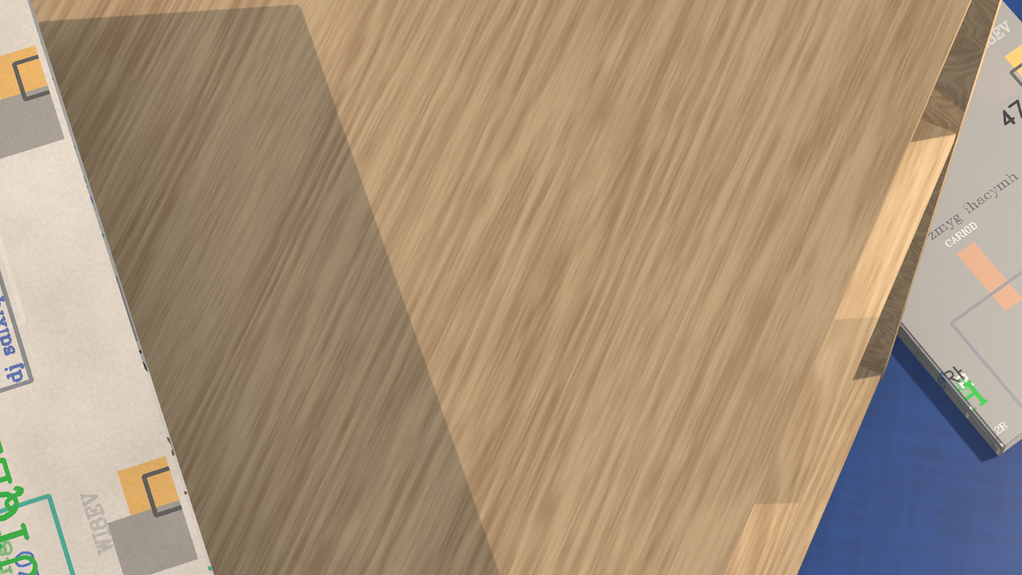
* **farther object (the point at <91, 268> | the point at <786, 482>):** point at <786, 482>
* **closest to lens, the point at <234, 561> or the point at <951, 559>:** point at <234, 561>
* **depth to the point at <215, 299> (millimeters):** 813
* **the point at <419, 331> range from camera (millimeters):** 810
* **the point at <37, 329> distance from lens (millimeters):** 767
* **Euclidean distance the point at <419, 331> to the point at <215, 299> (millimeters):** 51
